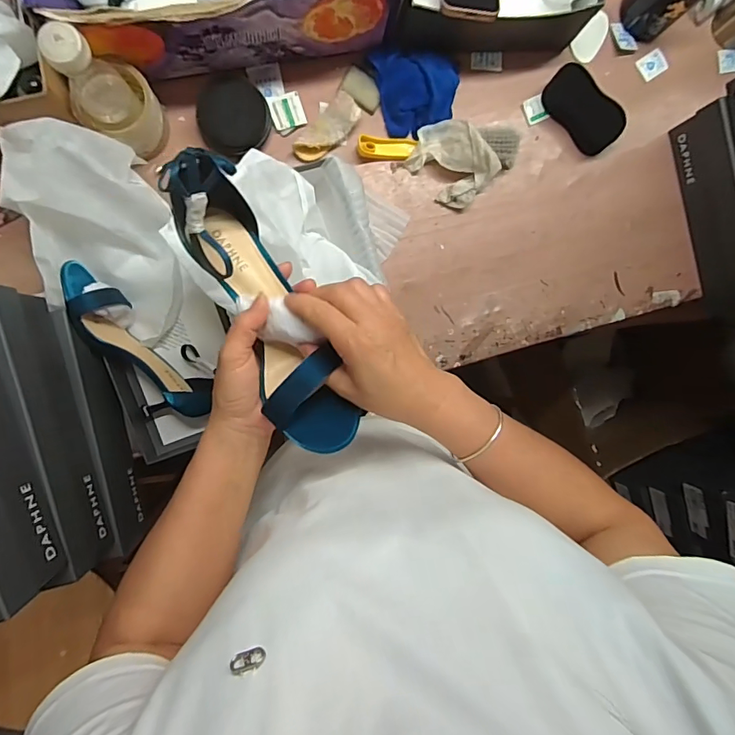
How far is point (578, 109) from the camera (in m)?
0.65
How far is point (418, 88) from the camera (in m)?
0.62
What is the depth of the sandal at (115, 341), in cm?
59.2
